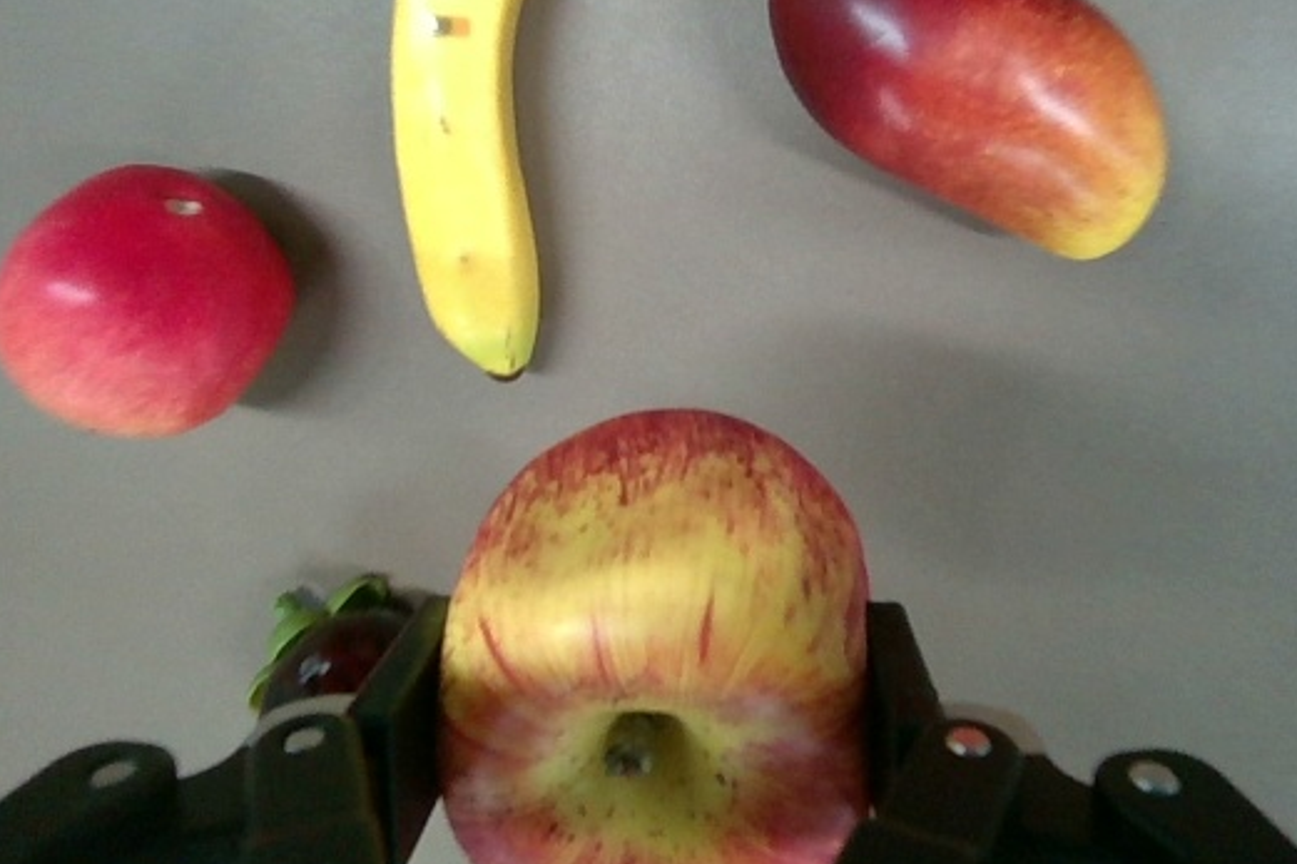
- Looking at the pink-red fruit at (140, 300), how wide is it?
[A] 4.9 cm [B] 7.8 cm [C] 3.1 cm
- [B] 7.8 cm
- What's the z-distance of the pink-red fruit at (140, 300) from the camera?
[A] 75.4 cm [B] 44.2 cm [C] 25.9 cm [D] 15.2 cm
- [C] 25.9 cm
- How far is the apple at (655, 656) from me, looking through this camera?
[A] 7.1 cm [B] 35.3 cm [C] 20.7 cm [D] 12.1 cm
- [D] 12.1 cm
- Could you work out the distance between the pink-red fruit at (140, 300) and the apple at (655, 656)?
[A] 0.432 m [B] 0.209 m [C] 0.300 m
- [B] 0.209 m
